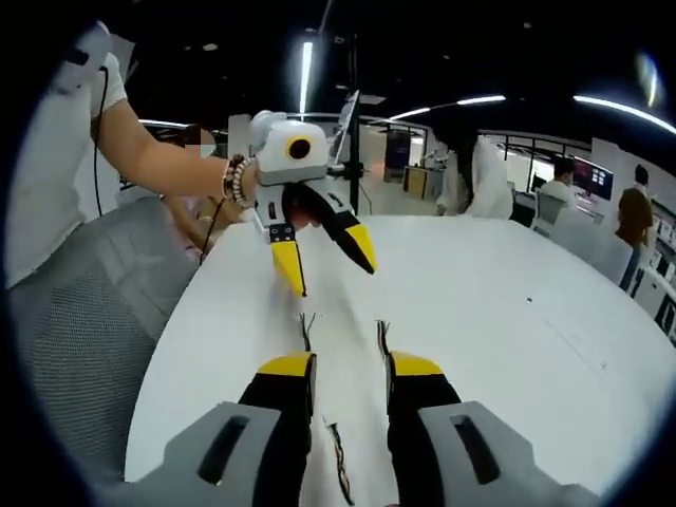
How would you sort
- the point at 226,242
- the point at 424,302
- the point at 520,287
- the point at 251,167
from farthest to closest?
1. the point at 226,242
2. the point at 520,287
3. the point at 424,302
4. the point at 251,167

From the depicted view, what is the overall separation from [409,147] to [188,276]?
6235mm

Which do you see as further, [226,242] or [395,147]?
[395,147]

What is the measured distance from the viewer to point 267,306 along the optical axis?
0.944 feet

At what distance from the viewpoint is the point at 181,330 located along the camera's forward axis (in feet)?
0.730

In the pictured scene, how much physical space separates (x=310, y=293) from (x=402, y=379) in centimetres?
24.8

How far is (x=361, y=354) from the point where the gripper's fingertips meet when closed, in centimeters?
10.9

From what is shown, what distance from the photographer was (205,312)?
0.858 feet

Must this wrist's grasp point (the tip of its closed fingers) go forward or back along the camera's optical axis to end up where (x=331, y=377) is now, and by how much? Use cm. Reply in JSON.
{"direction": "forward", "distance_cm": 6.8}

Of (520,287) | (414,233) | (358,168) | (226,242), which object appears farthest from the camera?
(358,168)

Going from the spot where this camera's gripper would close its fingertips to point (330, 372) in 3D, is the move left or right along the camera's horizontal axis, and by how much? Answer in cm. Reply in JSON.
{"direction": "left", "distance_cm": 2.7}

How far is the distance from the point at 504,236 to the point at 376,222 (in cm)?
45.4

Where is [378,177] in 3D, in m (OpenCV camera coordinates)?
(0.860, -2.064, 5.562)

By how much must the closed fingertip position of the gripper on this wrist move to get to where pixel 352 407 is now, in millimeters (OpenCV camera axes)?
(-6, 78, 39)

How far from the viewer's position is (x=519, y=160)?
4.100 m

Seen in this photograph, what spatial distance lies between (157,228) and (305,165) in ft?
0.988

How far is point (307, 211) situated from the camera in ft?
0.800

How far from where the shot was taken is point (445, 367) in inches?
8.02

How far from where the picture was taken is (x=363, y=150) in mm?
5321

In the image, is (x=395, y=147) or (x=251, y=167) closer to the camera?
(x=251, y=167)

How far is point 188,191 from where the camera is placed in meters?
0.271

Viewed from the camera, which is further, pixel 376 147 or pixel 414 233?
pixel 376 147

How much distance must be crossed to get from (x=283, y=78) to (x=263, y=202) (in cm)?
500.2

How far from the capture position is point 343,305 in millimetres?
299

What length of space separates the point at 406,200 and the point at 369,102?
2833 millimetres

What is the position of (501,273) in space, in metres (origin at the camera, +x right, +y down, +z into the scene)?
(0.332, 0.035, 0.394)

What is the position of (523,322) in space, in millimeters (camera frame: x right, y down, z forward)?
(274, 102, 254)
